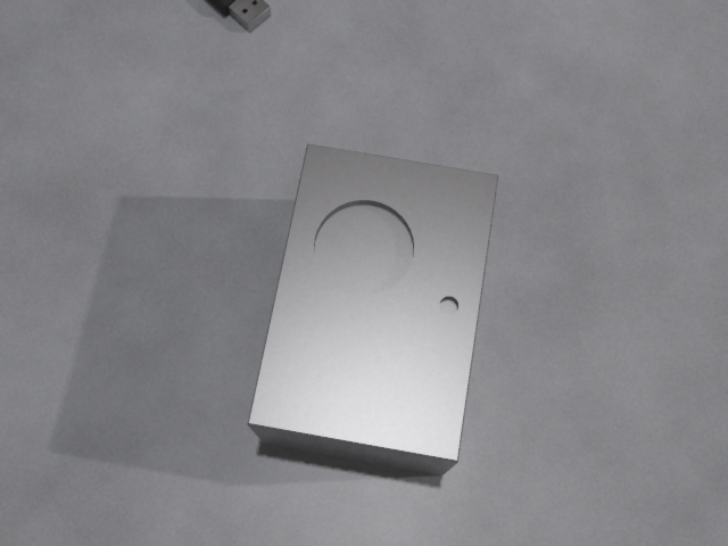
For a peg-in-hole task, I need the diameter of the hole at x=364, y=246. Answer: 0.031 meters.
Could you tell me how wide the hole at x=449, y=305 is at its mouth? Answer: 0.006 meters.
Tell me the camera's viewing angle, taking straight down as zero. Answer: 17°.
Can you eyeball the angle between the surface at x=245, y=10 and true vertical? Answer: 89°.
